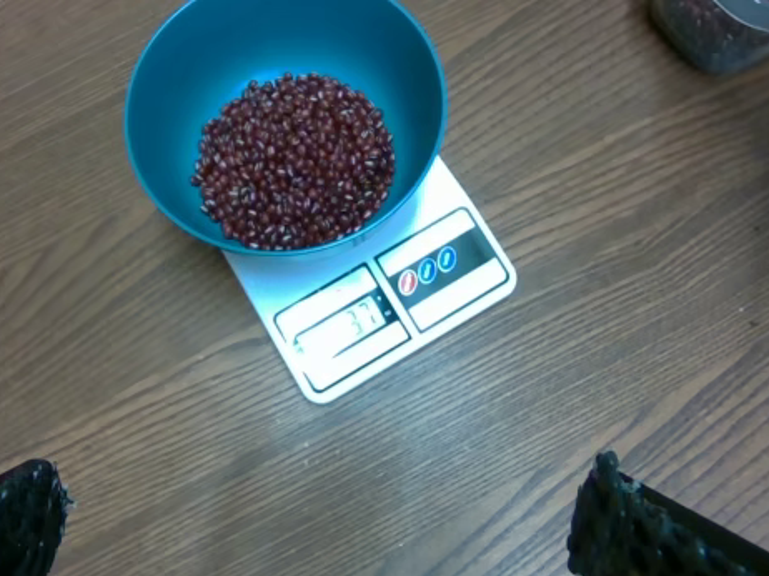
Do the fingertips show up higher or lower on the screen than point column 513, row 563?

higher

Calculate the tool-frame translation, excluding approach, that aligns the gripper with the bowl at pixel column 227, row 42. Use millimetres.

60 mm left and 70 mm up

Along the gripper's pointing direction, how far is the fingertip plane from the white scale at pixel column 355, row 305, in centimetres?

around 23.0 cm

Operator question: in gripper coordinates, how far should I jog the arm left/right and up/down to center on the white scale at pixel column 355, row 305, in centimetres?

1.8 cm right and 7.7 cm down

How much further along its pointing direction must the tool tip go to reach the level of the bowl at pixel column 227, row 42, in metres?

around 0.289 m

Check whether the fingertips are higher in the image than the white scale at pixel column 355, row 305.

no

